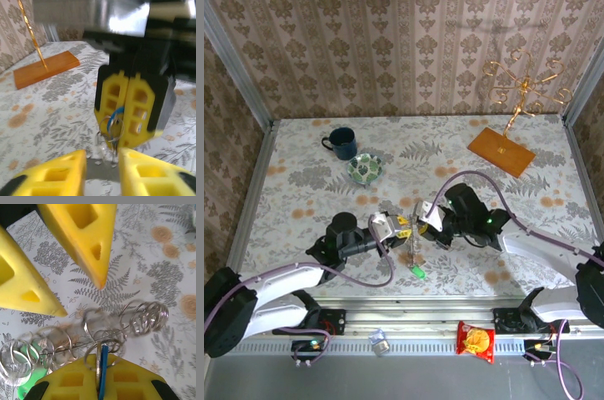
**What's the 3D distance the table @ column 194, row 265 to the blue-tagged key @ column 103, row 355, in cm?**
26.7 centimeters

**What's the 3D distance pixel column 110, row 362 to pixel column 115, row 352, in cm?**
13.5 centimeters

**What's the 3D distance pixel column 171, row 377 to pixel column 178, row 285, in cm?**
13.6 centimeters

